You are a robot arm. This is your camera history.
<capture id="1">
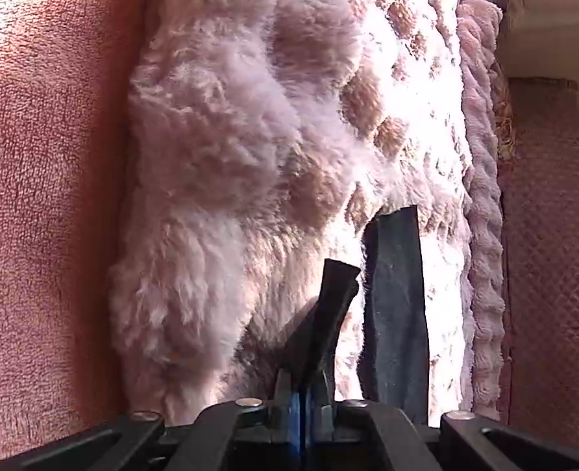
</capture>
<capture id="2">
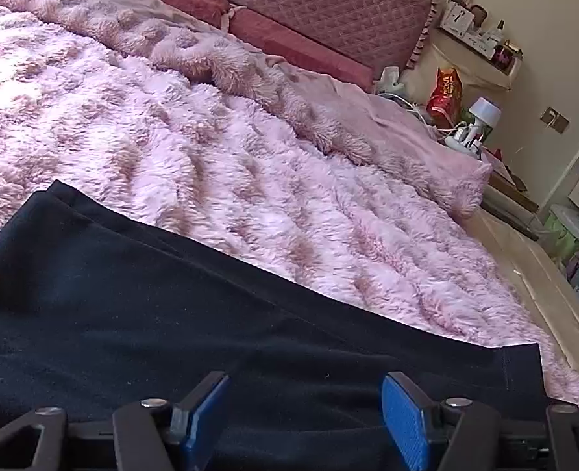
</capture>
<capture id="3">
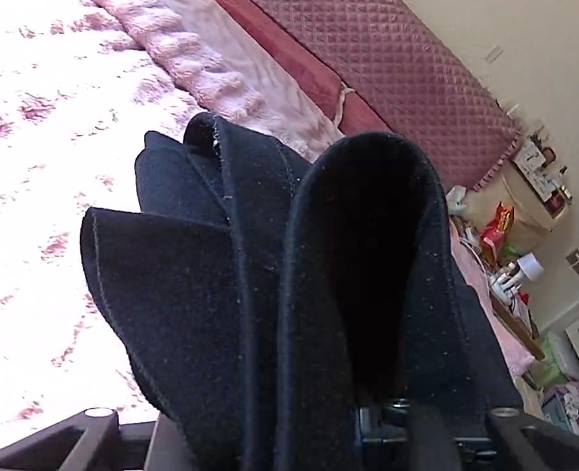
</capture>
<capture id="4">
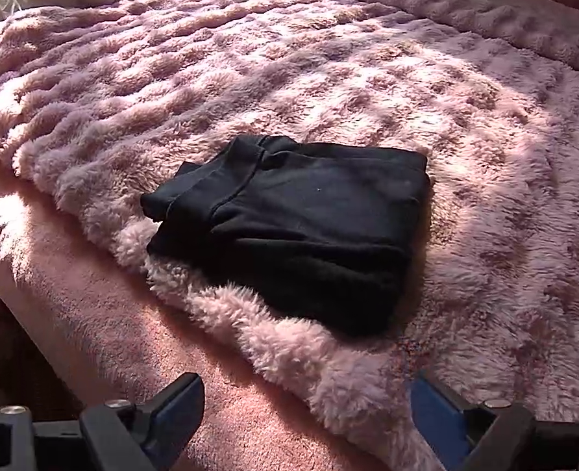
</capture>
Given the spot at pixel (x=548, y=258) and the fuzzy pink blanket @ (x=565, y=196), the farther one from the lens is the fuzzy pink blanket @ (x=565, y=196).
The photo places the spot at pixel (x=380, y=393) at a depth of 29.1 centimeters.
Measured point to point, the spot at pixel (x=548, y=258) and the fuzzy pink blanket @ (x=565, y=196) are 11.3 centimeters apart.
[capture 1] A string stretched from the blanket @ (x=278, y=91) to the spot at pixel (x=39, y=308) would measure 10.7 centimeters.
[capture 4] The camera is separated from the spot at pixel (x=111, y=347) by 38.6 centimeters.
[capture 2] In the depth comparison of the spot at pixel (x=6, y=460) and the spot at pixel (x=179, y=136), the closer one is the spot at pixel (x=6, y=460).
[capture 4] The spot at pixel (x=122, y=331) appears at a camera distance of 39.3 centimeters.
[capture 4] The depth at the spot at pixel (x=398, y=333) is 34.2 centimeters.
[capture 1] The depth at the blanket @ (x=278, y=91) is 16.9 centimeters.
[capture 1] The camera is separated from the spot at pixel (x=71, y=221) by 12.9 centimeters.
